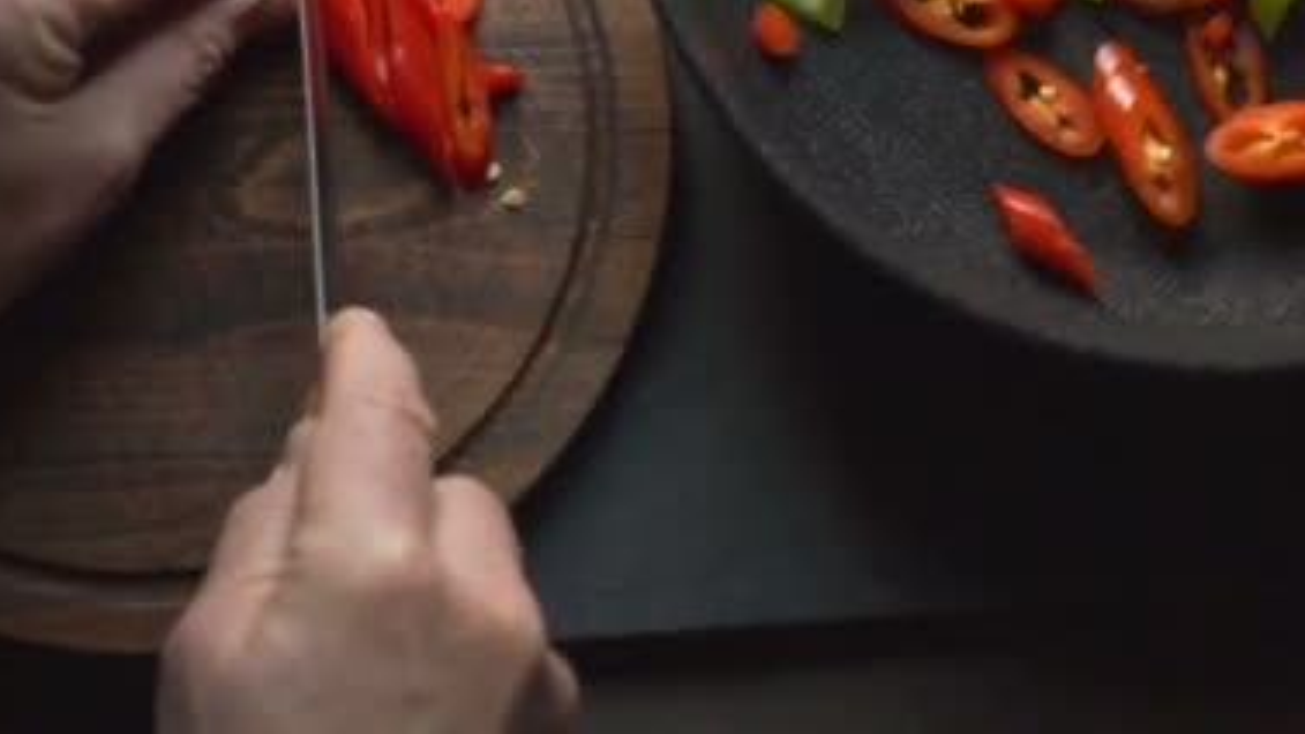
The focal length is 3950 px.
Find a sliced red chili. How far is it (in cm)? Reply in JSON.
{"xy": [1144, 136], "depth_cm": 91.1}
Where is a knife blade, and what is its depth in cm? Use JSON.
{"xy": [313, 95], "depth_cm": 88.3}
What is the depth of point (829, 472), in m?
0.93
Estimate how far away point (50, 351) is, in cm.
90.7
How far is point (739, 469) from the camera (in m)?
0.93
